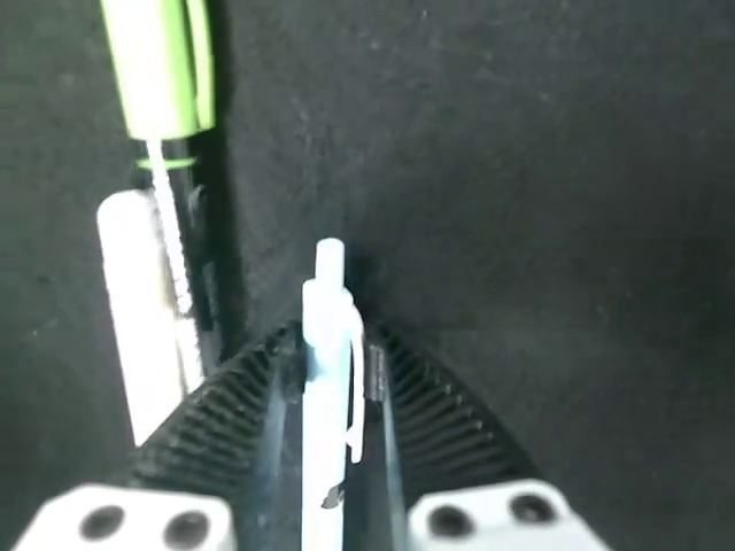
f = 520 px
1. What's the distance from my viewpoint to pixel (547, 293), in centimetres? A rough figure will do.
13
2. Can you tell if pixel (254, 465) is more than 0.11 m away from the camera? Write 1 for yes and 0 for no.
0
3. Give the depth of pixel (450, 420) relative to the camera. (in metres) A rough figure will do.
0.10
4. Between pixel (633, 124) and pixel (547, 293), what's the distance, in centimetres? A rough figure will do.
4
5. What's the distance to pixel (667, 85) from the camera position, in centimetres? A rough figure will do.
11
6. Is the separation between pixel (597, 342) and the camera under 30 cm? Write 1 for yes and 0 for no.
1
